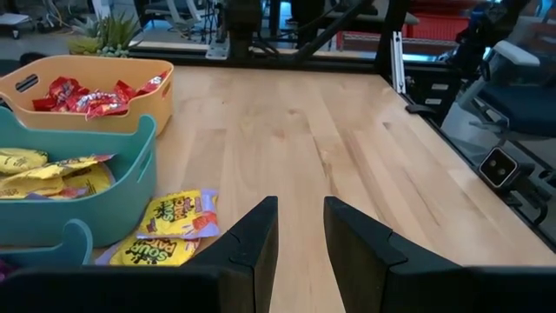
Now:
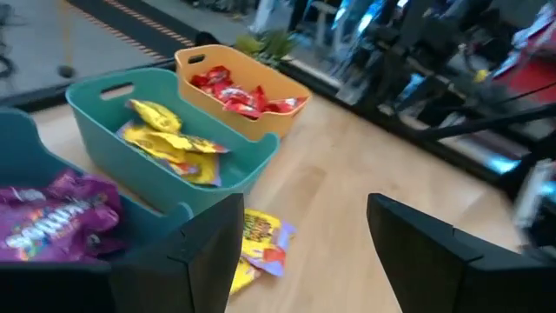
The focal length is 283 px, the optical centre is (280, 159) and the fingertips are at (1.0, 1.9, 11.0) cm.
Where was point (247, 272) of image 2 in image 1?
[186, 248]
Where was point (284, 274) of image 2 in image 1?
[221, 230]
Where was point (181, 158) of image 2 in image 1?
[60, 186]
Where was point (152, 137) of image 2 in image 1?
[12, 183]
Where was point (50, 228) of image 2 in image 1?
out of view
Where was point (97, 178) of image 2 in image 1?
out of view
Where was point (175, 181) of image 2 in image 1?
[51, 206]
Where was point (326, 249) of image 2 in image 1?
[252, 190]
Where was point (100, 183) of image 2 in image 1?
out of view
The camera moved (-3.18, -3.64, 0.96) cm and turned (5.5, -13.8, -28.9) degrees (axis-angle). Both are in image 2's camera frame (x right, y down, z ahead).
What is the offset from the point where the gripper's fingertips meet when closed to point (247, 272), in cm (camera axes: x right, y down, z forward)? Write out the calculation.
Match in image 1: (186, 248)
Lens distortion: small
With the camera's turn undone = (186, 248) rotated by (-5.5, 13.8, 28.9) degrees = (217, 232)
Disparity in y = 232 − 272 = -40 px
Pixels from centre = 232 − 159 = 73 px
Depth = (focal length × move down − pixels from centre × move ahead) ÷ disparity = (283 × (-3.64) − 73 × 0.96) ÷ (-40) = (-1030.12 − 70.08) ÷ (-40) = -1100.2 ÷ (-40) = 27.5 cm
Right of the camera = (x − centre x) × depth ÷ focal length = (247 − 280) × 27.5 ÷ 283 = -3.2 cm
Down from the camera = (y − centre y) × depth ÷ focal length = (272 − 159) × 27.5 ÷ 283 = 11.0 cm
Offset = (right, down, depth) − fingertips = (-3.2, 11.0, 27.5) − (1.0, 1.9, 11.0) = (-4.2, 9.1, 16.5) cm
Between the fingers? no
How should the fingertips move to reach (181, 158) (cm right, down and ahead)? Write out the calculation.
Match in image 1: (60, 186)
Lens distortion: small
With the camera's turn undone = (60, 186) rotated by (-5.5, 13.8, 28.9) degrees = (158, 127)
Disparity in y = 127 − 158 = -31 px
Pixels from centre = 127 − 159 = -32 px
Depth = (focal length × move down − pixels from centre × move ahead) ÷ disparity = (283 × (-3.64) − (-32) × 0.96) ÷ (-31) = (-1030.12 − (-30.72)) ÷ (-31) = -999.4 ÷ (-31) = 32.2 cm
Right of the camera = (x − centre x) × depth ÷ focal length = (181 − 280) × 32.2 ÷ 283 = -11.3 cm
Down from the camera = (y − centre y) × depth ÷ focal length = (158 − 159) × 32.2 ÷ 283 = -0.1 cm
Offset = (right, down, depth) − fingertips = (-11.3, -0.1, 32.2) − (1.0, 1.9, 11.0) = (-12.3, -2.0, 21.2) cm
Between the fingers? no
